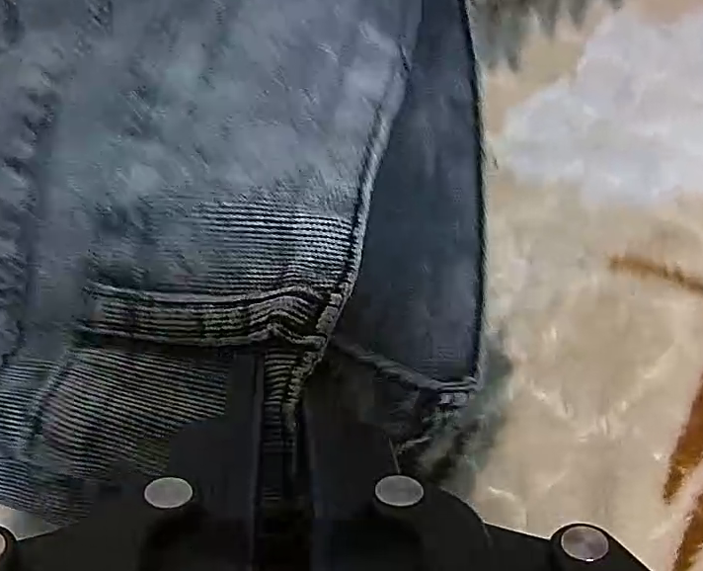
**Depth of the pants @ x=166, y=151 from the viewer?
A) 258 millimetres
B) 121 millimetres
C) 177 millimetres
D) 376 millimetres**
B

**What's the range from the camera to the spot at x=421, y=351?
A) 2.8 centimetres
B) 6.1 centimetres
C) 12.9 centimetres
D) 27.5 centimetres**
C

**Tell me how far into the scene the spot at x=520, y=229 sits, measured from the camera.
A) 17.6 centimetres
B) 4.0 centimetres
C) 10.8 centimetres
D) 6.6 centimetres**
A

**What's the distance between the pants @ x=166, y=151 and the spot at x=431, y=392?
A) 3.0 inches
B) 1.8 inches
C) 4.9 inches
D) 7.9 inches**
A

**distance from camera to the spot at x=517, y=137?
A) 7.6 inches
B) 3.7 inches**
A

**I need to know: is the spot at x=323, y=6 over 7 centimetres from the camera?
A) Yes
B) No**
A

